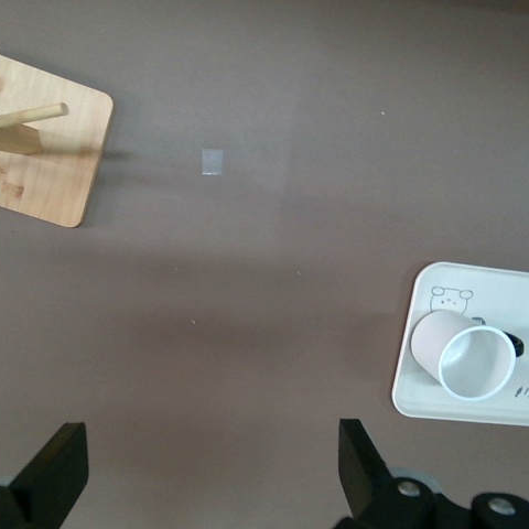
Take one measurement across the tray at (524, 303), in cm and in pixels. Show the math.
Actual span ≈ 21.9 cm
Edge pixels: (490, 422), (502, 270)
Span in the image = sqrt((502 - 490)^2 + (422 - 270)^2) = 152 px
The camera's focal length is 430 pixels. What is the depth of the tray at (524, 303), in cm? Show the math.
Distance from the camera = focal length * actual span / span in the image = 430 * 21.9 / 152 = 62.0 cm
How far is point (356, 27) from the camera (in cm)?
49.5
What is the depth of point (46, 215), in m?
0.496
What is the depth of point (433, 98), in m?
0.518
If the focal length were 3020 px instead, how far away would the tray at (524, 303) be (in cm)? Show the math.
Distance from the camera = focal length * actual span / span in the image = 3020 * 21.9 / 152 = 435.1 cm
